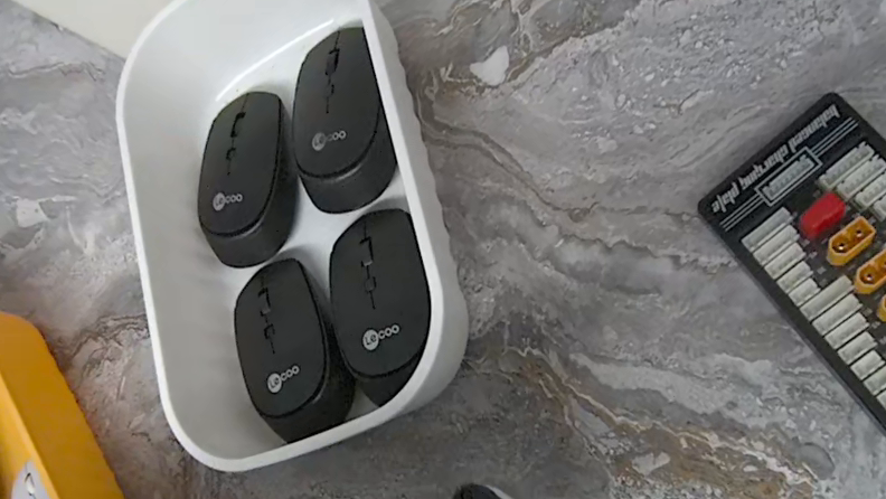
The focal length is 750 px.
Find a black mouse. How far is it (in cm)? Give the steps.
Location: (340, 123)
Edge pixels: (316, 45), (356, 208)
Size in the image = √((356 - 316)² + (208 - 45)²) = 168 px
Real size ≈ 9.2 cm
Distance from the camera = focal length · real size / size in the image = 750 · 9.2 / 168 = 41.1 cm
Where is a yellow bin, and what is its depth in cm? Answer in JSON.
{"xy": [35, 435], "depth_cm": 45.5}
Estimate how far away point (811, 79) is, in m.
0.33
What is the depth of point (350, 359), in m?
0.38
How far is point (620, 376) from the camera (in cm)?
35.4
